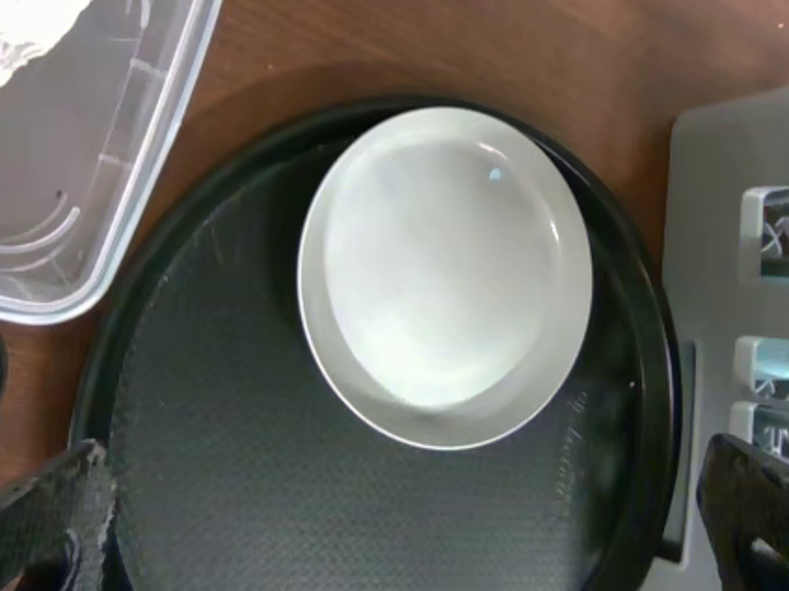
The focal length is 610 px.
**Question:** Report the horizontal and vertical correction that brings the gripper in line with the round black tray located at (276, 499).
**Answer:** Approximately 6.8 cm to the left and 16.8 cm down.

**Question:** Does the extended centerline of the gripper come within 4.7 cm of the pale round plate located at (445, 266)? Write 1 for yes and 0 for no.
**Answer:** 0

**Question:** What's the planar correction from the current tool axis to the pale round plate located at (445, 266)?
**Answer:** Aligning the claw with the pale round plate located at (445, 266) in the end effector's frame takes 1.9 cm to the right and 8.7 cm down.

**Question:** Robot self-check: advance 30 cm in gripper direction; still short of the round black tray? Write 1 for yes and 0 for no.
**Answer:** 0

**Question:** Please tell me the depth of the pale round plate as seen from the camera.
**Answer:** About 35.2 cm.

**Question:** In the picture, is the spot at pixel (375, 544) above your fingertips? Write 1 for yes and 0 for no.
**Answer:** 0.

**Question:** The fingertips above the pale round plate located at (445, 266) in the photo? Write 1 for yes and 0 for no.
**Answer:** 0.

